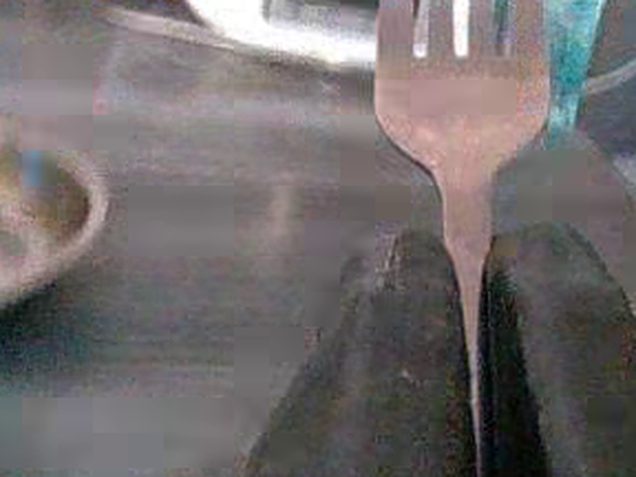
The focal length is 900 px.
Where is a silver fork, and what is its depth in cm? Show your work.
Location: (460, 111)
Opposite edges: (376, 94), (548, 94)
Span in pixels = 548 - 376 = 172 px
Actual span: about 2.4 cm
Depth = focal length * actual span / span in pixels = 900 * 2.4 / 172 = 12.6 cm
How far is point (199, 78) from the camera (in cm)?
58.5
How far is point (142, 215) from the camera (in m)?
0.393
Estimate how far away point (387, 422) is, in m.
0.063
